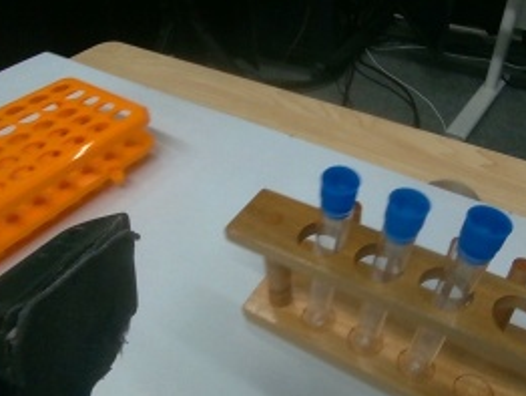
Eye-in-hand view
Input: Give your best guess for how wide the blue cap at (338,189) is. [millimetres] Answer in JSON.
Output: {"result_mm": 14}
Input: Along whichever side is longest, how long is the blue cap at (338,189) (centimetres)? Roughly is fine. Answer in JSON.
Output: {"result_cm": 2}
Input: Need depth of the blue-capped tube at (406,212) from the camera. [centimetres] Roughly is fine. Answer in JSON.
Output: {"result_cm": 16}
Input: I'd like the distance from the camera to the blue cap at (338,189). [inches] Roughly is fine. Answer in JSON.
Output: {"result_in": 7}
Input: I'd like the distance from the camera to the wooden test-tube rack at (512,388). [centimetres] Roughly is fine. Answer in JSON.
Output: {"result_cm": 22}
